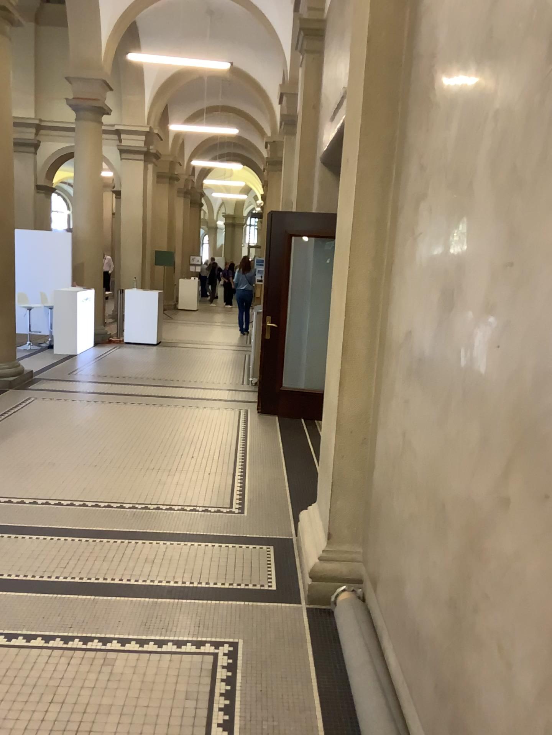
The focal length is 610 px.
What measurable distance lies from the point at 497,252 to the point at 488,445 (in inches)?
19.2

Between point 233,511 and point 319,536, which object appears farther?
point 233,511

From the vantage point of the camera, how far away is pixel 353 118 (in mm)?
2852

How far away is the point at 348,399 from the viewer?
10.2ft

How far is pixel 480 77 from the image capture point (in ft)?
5.68

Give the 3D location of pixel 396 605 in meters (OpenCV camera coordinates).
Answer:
(0.45, 0.90, 2.29)

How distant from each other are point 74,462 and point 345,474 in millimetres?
2458

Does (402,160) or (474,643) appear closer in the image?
(474,643)

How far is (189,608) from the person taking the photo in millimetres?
2896

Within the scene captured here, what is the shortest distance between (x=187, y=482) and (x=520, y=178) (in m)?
3.49

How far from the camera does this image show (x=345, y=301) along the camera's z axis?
2994 millimetres

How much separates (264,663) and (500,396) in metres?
1.66

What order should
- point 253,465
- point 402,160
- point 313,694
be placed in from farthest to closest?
point 253,465 → point 402,160 → point 313,694

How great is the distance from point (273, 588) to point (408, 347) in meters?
1.52

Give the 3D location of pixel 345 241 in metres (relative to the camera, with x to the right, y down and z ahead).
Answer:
(0.33, -0.60, 2.93)

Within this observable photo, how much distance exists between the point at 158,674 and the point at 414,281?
1833mm

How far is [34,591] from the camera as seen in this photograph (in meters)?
2.92

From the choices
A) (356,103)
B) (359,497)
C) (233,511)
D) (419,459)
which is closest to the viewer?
(419,459)

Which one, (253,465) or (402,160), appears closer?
(402,160)

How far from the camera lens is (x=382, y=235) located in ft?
9.20

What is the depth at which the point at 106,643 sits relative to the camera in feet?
8.46

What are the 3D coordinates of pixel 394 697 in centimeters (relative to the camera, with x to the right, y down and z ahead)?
(42, 119, 218)

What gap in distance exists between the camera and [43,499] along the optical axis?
4016 mm
